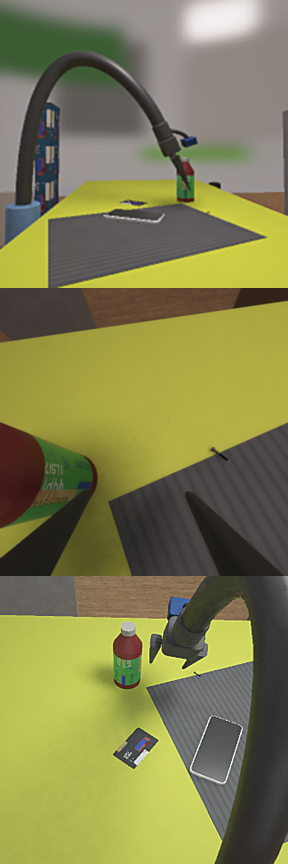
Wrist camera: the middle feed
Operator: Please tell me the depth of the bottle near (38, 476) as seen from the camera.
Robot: 0.100m
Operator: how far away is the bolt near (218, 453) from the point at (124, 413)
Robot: 0.120m
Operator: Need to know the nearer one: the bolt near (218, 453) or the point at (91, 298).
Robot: the bolt near (218, 453)
